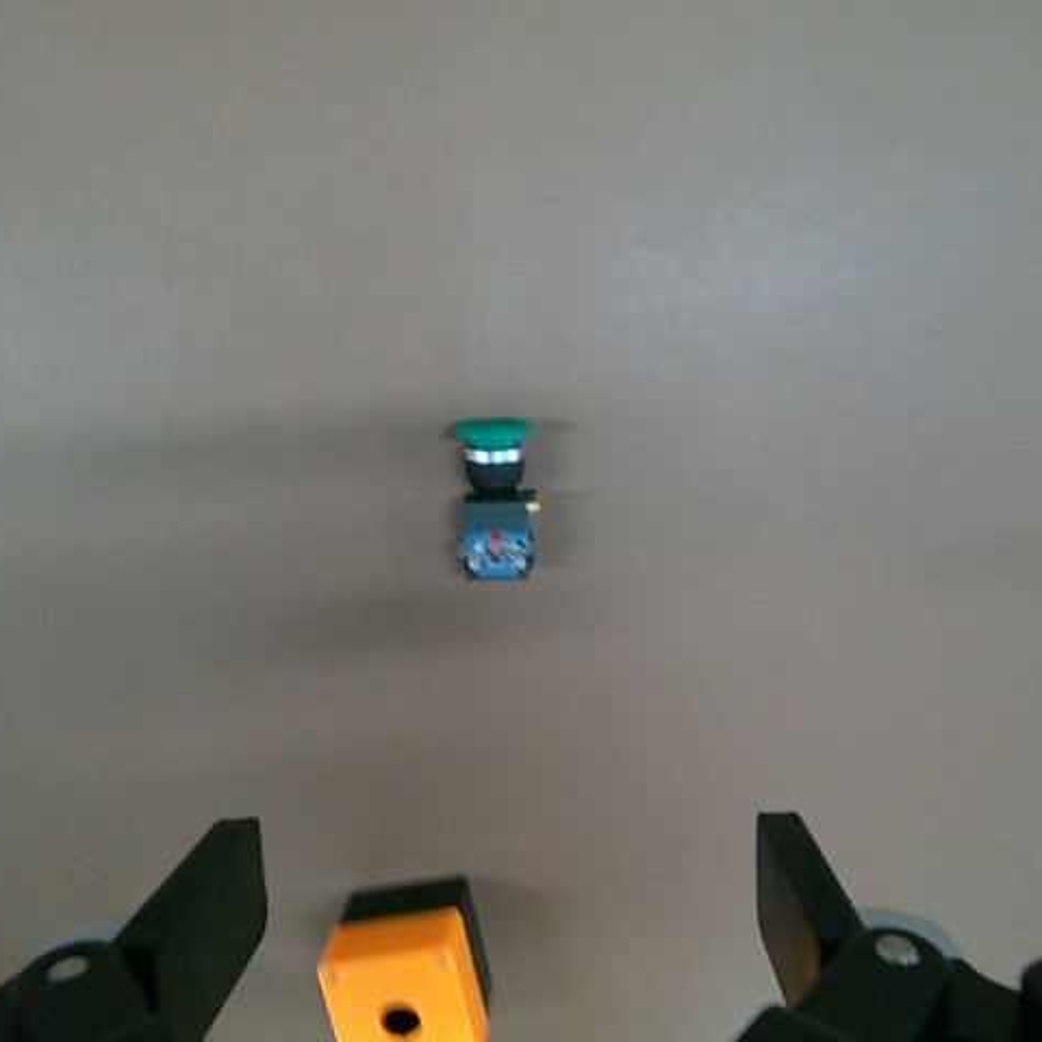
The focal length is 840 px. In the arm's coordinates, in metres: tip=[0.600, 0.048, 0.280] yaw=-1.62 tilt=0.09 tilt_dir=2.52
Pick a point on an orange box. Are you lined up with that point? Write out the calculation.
Orange box: at (404, 980)
Spot straight below the gripper: (564, 536)
Offset right in the picture ≈ -0.083 m
Offset up in the picture ≈ -0.221 m
Picture right, in the arm's axes = (cos(yaw), sin(yaw)) = (cos(-1.62), sin(-1.62)) = (-0.049, -0.999)
Picture up, in the arm's axes = (-sin(yaw), cos(yaw)) = (0.999, -0.049)
Move = offset right * picture right + offset up * picture up = -0.083 * (-0.049, -0.999) + (-0.221) * (0.999, -0.049) = (-0.217, 0.094) m
Goal = tip + move = (0.600, 0.048) + (-0.217, 0.094) = (0.383, 0.142) m
Length of the move = sqrt((-0.217)^2 + 0.094^2) = 0.236 m
Lined up (within 0.02 m)? 0.236 >= 0.02, so no
